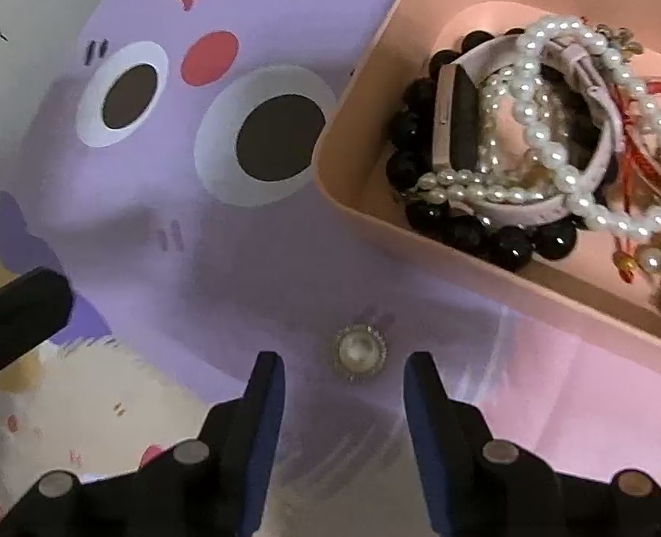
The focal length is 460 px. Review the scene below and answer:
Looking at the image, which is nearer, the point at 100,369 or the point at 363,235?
the point at 363,235

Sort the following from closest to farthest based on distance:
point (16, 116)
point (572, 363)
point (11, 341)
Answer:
point (11, 341), point (572, 363), point (16, 116)

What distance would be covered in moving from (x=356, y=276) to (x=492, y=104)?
0.261 ft

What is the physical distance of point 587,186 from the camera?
0.11 metres

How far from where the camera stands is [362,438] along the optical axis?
0.496 ft

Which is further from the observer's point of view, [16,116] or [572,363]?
[16,116]

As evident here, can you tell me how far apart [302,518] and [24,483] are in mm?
166

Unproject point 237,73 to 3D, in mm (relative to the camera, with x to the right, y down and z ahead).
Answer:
(-44, -90, 198)

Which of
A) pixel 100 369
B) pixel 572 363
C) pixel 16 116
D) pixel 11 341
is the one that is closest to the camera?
pixel 11 341

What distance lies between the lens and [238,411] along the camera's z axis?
0.306ft

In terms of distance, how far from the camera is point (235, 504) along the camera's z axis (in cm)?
6.9

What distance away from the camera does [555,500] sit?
6.3cm

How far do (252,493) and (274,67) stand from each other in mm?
176

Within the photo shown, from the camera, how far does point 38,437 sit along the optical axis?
0.19 meters

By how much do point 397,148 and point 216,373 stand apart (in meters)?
0.11

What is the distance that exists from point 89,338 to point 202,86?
131 mm

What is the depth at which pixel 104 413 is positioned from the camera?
0.603 feet

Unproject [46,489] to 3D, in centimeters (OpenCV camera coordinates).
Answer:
(-5.0, 3.9, 6.3)

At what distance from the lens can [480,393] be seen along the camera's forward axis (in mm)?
143

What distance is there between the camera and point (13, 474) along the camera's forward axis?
0.644 feet

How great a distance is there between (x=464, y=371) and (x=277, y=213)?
0.09m

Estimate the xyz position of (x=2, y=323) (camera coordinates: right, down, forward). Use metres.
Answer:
(-0.082, 0.015, 0.093)

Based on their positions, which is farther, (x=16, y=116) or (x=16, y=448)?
(x=16, y=116)
